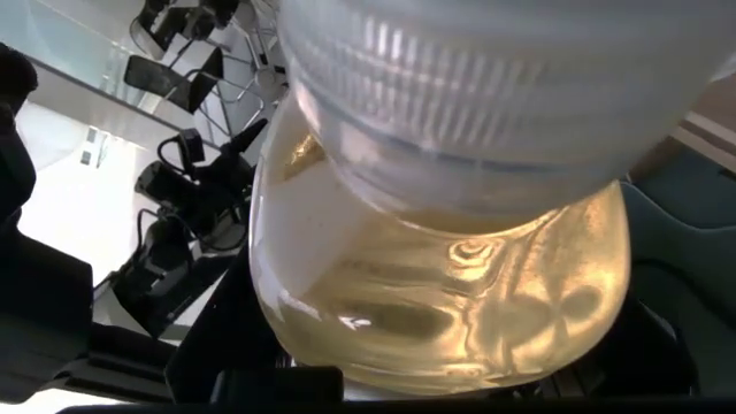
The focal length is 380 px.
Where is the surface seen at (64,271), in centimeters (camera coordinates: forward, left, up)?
(20.3, 16.6, -3.6)

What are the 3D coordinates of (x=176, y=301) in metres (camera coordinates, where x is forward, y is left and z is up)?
(0.500, 0.256, -0.129)

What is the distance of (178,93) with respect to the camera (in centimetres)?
219.9

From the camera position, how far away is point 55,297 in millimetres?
195

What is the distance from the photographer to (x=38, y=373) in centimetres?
19.8

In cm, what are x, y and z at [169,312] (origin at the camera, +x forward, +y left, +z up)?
(49.5, 26.3, -14.2)

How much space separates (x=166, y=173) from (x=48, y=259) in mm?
291

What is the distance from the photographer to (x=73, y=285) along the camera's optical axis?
0.203 m

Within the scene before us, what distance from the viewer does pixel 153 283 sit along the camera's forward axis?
1.578 ft

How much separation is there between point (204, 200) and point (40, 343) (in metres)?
0.316

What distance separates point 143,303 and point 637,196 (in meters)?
1.245

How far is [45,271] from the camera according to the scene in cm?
19.5

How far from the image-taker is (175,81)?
2182mm

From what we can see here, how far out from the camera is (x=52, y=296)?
0.194m

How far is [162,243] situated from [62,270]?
11.49 inches

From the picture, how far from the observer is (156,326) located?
18.98 inches
